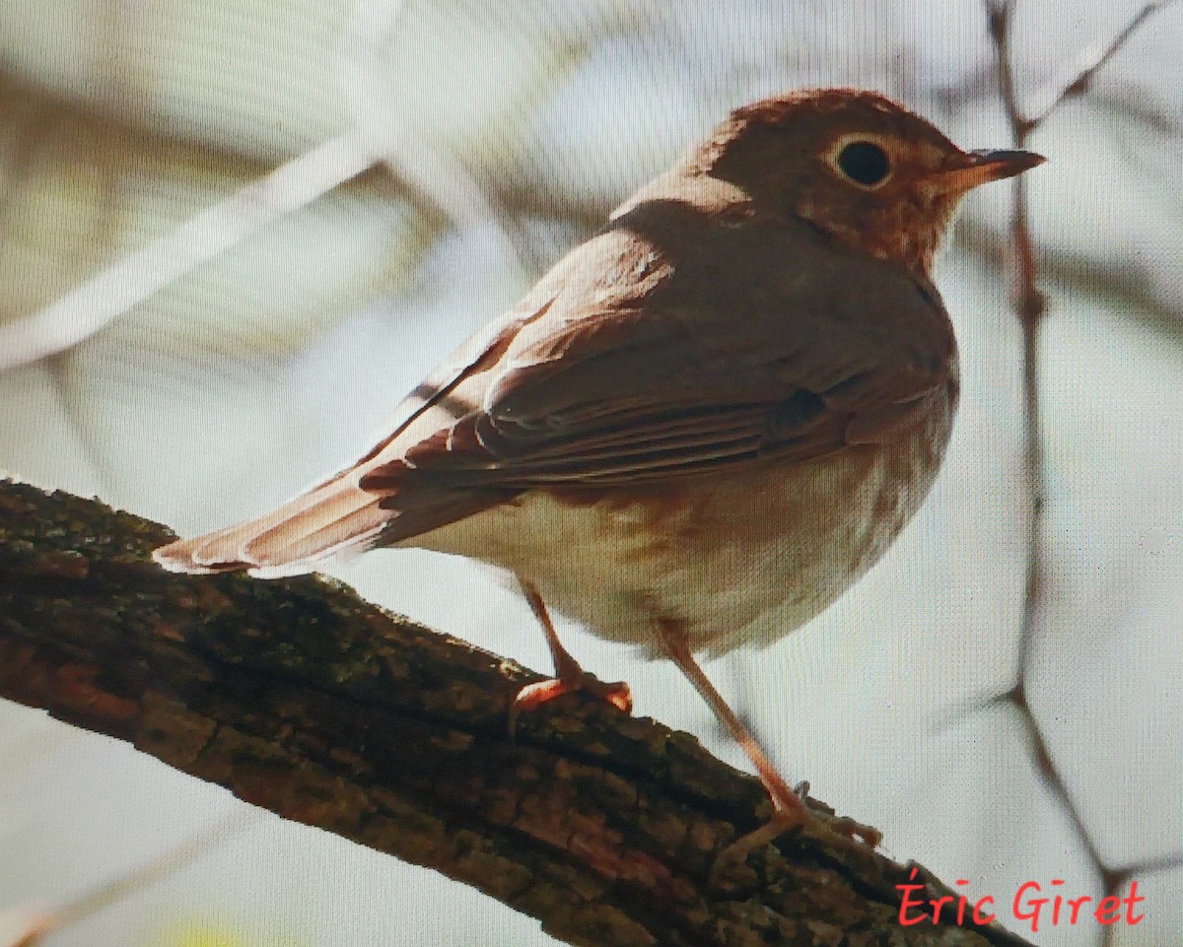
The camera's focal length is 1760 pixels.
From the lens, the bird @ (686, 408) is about 28cm away.
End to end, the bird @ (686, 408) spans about 16cm.
